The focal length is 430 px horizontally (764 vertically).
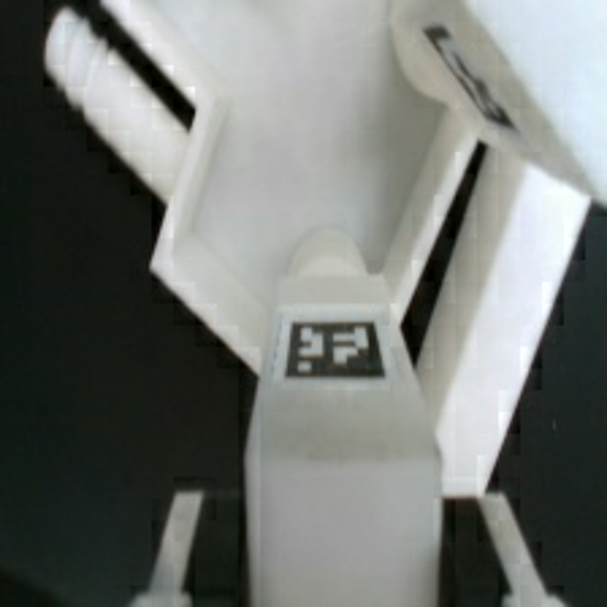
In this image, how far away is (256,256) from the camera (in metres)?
0.15

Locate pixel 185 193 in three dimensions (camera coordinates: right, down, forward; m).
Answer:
(-0.037, -0.018, 0.131)

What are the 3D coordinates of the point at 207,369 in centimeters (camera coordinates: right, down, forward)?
(-3.9, 1.5, 16.4)

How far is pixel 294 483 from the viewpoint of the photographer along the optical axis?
0.06 meters

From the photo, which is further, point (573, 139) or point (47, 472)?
point (47, 472)

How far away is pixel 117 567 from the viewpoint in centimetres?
18.0

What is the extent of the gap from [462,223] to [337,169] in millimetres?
46

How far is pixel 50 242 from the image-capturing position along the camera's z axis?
15.7 centimetres

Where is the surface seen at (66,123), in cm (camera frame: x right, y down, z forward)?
(-8.4, -3.4, 15.0)

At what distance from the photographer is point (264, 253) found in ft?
0.50

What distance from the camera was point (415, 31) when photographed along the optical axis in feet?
0.33

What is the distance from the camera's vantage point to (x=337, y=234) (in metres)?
0.15

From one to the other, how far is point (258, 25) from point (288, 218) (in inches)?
1.46

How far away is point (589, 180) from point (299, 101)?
9.6cm

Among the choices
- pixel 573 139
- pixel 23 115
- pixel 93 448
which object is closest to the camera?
pixel 573 139

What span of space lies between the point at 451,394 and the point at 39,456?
0.16m

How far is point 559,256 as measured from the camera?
0.13 metres

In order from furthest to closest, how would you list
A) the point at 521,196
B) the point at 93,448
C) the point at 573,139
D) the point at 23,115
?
the point at 93,448 → the point at 23,115 → the point at 521,196 → the point at 573,139

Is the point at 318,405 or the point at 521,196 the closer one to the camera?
the point at 318,405

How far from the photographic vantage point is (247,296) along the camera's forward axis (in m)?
0.15

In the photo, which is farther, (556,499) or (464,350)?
(556,499)
